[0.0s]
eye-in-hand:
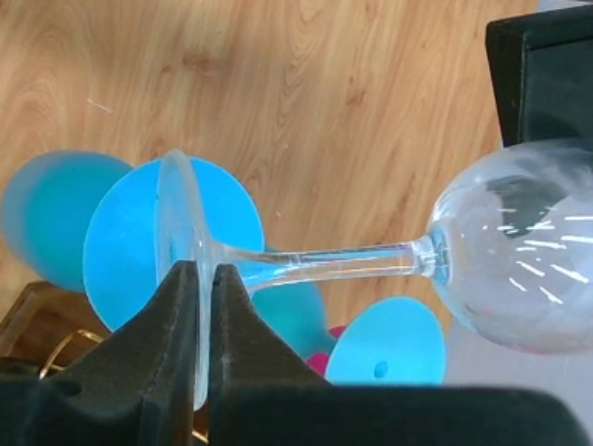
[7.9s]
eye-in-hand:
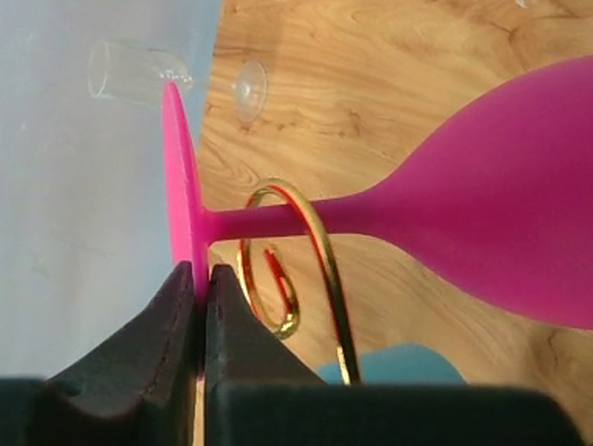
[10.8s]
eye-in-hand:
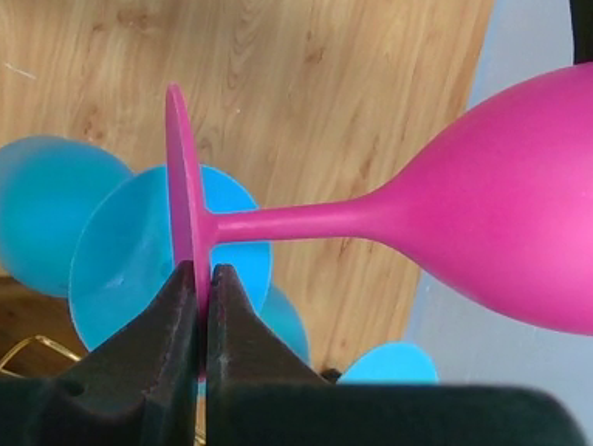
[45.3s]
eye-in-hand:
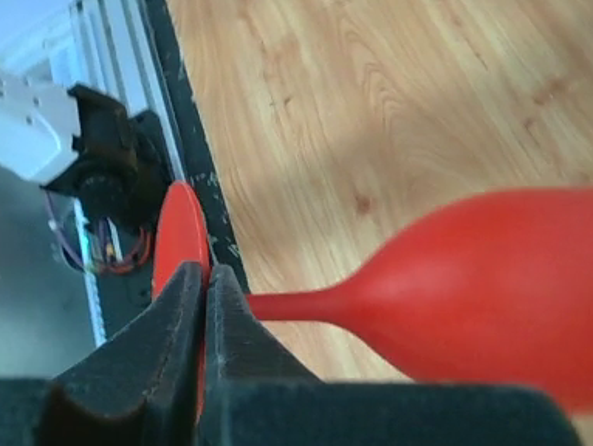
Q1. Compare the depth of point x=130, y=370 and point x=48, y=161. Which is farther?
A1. point x=48, y=161

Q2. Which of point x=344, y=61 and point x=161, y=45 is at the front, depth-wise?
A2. point x=344, y=61

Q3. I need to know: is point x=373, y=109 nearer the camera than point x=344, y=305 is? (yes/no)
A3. no

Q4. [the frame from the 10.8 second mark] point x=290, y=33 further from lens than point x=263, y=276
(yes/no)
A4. yes

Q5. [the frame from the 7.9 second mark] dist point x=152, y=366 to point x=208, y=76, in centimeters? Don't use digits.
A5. seventy-four centimetres

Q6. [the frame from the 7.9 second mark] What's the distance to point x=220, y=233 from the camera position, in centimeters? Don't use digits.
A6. fifteen centimetres

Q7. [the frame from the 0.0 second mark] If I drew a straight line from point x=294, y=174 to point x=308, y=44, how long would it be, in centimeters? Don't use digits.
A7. twelve centimetres

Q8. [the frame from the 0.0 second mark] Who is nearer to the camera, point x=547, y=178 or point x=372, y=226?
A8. point x=547, y=178

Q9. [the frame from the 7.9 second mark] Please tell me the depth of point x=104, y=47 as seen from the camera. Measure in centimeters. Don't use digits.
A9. fifty-six centimetres

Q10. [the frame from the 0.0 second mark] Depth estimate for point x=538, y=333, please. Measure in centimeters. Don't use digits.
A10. nineteen centimetres

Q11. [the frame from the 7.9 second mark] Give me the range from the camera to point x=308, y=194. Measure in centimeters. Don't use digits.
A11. sixty centimetres

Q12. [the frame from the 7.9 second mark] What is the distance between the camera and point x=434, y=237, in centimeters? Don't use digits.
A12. sixteen centimetres

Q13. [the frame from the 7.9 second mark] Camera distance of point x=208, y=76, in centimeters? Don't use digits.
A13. seventy-eight centimetres

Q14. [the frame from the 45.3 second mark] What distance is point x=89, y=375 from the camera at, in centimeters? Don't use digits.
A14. eight centimetres

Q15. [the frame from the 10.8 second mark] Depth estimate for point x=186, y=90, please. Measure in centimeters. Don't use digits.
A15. forty-eight centimetres

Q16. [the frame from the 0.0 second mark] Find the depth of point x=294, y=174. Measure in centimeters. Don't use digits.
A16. fifty-nine centimetres

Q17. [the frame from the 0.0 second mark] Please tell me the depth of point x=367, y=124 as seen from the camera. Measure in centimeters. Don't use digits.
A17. sixty-three centimetres

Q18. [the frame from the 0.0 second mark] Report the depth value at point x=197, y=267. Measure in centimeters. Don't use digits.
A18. fourteen centimetres

